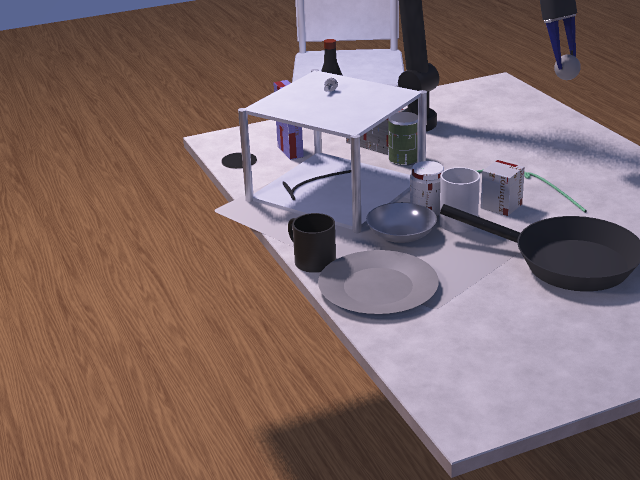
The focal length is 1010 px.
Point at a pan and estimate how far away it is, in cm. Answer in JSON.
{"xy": [569, 249], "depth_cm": 201.6}
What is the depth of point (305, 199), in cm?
223.9
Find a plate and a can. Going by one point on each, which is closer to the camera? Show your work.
Plate: pixel (378, 281), depth ≈ 193.7 cm
Can: pixel (403, 138), depth ≈ 235.4 cm
Compare the depths: 193.7 < 235.4
Closer to the camera: plate
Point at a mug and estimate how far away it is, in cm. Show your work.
Position in the image: (313, 241)
Edges: (310, 213), (314, 272)
Size in the image = √((314 - 310)² + (272 - 213)²) = 59 px
Physical size ≈ 12.2 cm
Distance from the camera = focal length · physical size / size in the image = 1010 · 12.2 / 59 = 208.8 cm
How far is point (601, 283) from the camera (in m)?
1.86
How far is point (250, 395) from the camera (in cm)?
295.6
